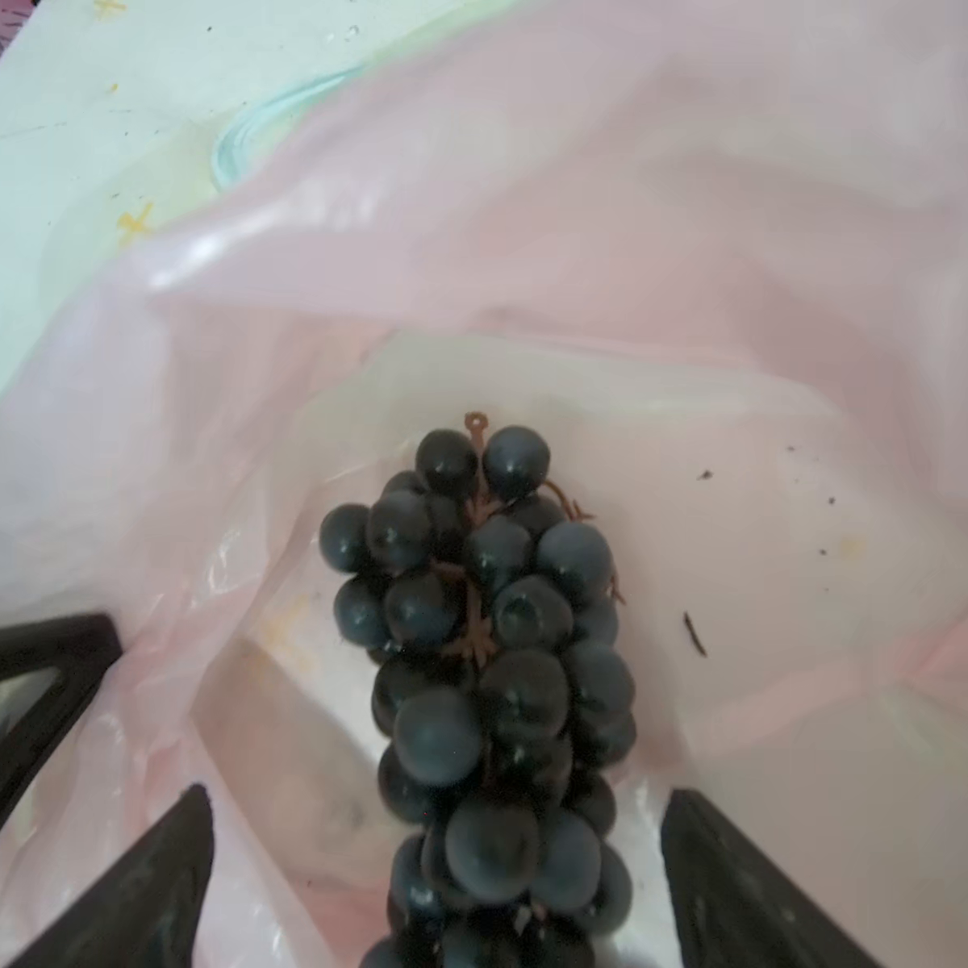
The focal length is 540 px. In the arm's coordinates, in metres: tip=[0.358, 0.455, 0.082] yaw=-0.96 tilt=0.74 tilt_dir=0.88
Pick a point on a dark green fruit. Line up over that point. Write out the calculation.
Dark green fruit: pixel (515, 461)
Where the gripper would land: (451, 800)
Error right in the image: about 0.014 m
Error up in the image: about 0.073 m
Image right, in the arm's axes = (cos(yaw), sin(yaw)) = (cos(-0.96), sin(-0.96)) = (0.574, -0.819)
Image up, in the arm's axes = (-sin(yaw), cos(yaw)) = (0.819, 0.574)
Move = error right * image right + error up * image up = 0.014 * (0.574, -0.819) + 0.073 * (0.819, 0.574) = (0.068, 0.030) m
New position = tip + move = (0.358, 0.455) + (0.068, 0.030) = (0.426, 0.485) m
Distance to move = sqrt(0.068^2 + 0.030^2) = 0.074 m
Lined up to begin with (within 0.02 m)? 0.074 >= 0.02, so no
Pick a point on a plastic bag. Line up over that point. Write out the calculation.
Plastic bag: pixel (882, 526)
Where the gripper would land: (451, 800)
Error right in the image: about 0.113 m
Error up in the image: about 0.060 m
Image right, in the arm's axes = (cos(yaw), sin(yaw)) = (cos(-0.96), sin(-0.96)) = (0.574, -0.819)
Image up, in the arm's axes = (-sin(yaw), cos(yaw)) = (0.819, 0.574)
Move = error right * image right + error up * image up = 0.113 * (0.574, -0.819) + 0.060 * (0.819, 0.574) = (0.114, -0.058) m
New position = tip + move = (0.358, 0.455) + (0.114, -0.058) = (0.472, 0.397) m
Distance to move = sqrt(0.114^2 + (-0.058)^2) = 0.128 m
Lined up to begin with (within 0.02 m)? 0.128 >= 0.02, so no
